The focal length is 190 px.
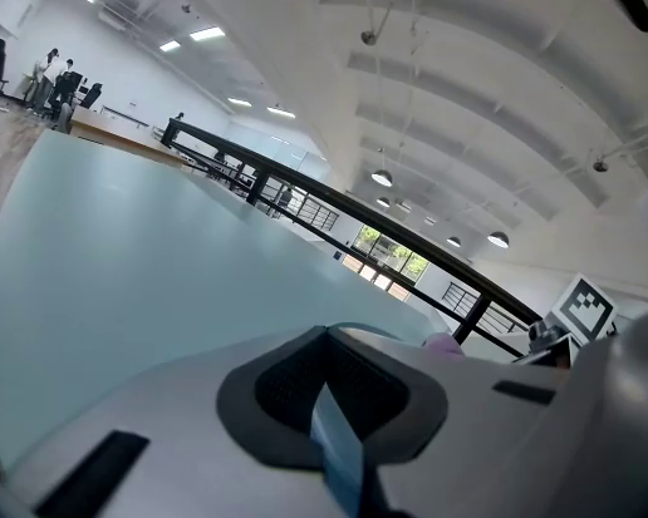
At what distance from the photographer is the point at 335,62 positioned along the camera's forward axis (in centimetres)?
246.2

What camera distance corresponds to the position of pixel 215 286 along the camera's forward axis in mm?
241

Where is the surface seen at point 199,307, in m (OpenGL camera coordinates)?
(-0.140, -0.058, -0.191)

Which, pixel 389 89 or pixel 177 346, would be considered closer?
pixel 177 346

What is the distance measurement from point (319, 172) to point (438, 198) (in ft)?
13.02

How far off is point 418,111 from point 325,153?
2493 millimetres

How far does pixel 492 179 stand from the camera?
11.182ft

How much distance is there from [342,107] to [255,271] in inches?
189.71

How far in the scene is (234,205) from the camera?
27.27 inches

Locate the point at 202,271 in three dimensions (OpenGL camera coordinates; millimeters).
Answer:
(-176, -21, -251)

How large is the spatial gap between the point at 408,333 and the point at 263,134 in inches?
267.52

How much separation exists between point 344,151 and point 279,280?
5.67m

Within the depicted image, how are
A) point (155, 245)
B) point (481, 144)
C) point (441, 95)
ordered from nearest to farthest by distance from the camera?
point (155, 245)
point (441, 95)
point (481, 144)

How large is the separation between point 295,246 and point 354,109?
16.743ft

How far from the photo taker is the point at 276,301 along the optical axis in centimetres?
29.7

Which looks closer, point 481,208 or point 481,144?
point 481,144

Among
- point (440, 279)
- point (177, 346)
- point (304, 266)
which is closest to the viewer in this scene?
point (177, 346)

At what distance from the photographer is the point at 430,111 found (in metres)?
2.92

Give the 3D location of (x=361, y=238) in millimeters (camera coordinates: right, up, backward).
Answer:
(1158, 621, -5823)

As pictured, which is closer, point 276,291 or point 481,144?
point 276,291

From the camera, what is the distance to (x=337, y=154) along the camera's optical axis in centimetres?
483.3

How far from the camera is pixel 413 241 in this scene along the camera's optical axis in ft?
2.75

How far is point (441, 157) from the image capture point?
3967 mm
